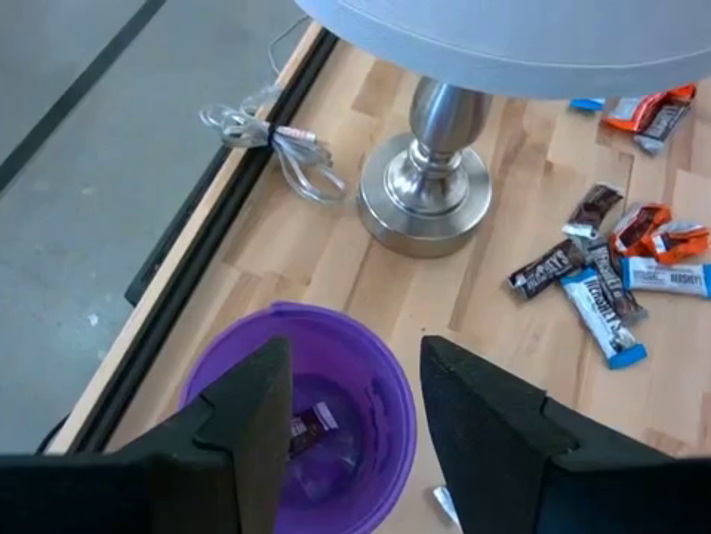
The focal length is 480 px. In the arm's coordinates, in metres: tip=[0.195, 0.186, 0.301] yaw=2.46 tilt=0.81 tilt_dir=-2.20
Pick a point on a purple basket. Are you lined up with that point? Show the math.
Purple basket: at (322, 506)
Going straight down, the gripper lands at: (350, 467)
Offset right in the picture ≈ -0.023 m
Offset up in the picture ≈ -0.029 m
Picture right, in the arm's axes = (cos(yaw), sin(yaw)) = (cos(2.46), sin(2.46)) = (-0.777, 0.630)
Picture up, in the arm's axes = (-sin(yaw), cos(yaw)) = (-0.630, -0.777)
Move = offset right × picture right + offset up × picture up = -0.023 × (-0.777, 0.630) + (-0.029) × (-0.630, -0.777) = (0.036, 0.008) m
Goal = tip + move = (0.195, 0.186) + (0.036, 0.008) = (0.231, 0.194) m
Length of the move = √(0.036² + 0.008²) = 0.037 m
Lined up (within 0.02 m)? 0.037 ≥ 0.02, so no
